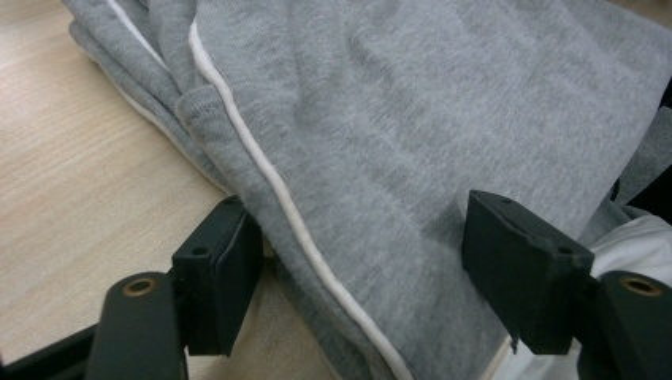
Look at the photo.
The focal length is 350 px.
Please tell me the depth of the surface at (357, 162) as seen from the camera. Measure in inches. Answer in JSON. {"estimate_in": 4.1}
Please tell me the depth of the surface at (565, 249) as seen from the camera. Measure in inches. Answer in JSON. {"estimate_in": 2.7}
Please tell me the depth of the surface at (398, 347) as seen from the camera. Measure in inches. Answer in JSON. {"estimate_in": 3.1}
